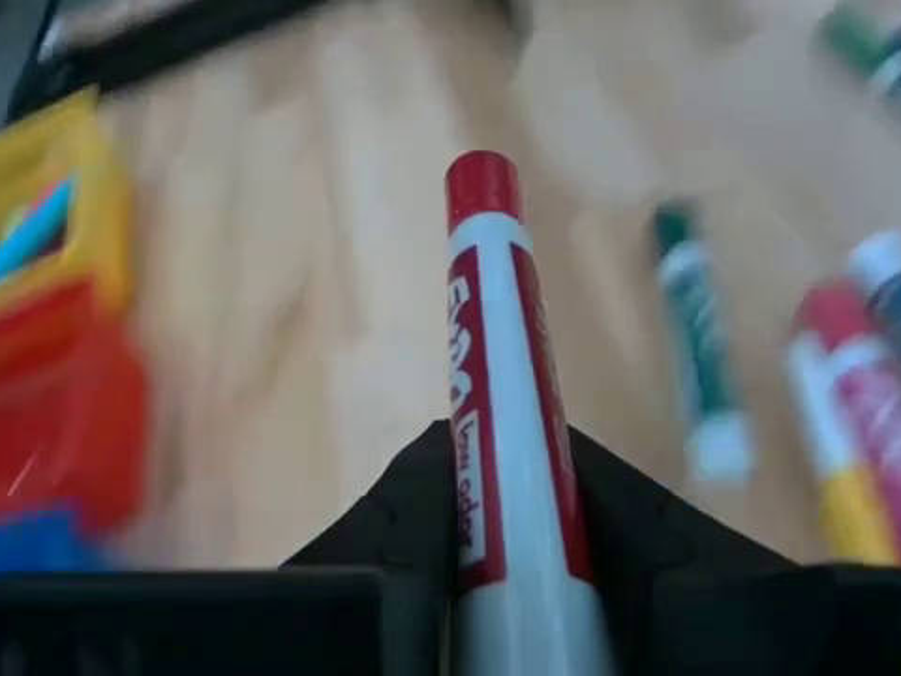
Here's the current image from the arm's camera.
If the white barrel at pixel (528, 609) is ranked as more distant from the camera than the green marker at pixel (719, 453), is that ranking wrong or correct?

Wrong

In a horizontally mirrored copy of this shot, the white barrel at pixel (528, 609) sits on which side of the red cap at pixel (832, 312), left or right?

Right

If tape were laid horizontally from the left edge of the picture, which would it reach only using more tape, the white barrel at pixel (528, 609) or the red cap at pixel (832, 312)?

The red cap

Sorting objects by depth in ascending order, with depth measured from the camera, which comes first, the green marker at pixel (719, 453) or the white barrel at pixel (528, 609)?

The white barrel

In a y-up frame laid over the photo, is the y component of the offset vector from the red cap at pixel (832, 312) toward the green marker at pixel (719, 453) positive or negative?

Negative

